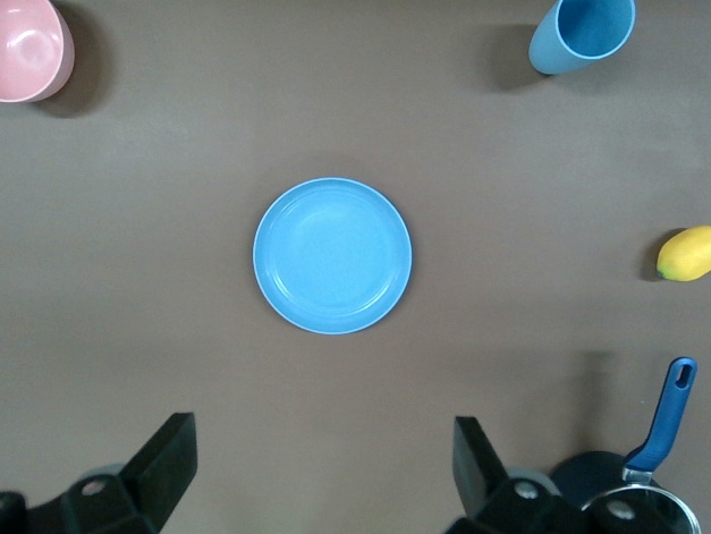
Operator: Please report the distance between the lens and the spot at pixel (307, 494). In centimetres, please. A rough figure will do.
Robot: 63
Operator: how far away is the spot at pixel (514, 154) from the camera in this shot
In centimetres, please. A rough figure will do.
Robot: 56
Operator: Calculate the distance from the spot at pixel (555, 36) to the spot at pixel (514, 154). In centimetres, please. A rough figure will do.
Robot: 14
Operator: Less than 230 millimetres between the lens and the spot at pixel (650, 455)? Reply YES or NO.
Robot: NO
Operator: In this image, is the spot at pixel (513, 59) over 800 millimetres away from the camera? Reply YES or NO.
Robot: NO
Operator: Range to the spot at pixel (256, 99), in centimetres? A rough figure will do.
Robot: 55
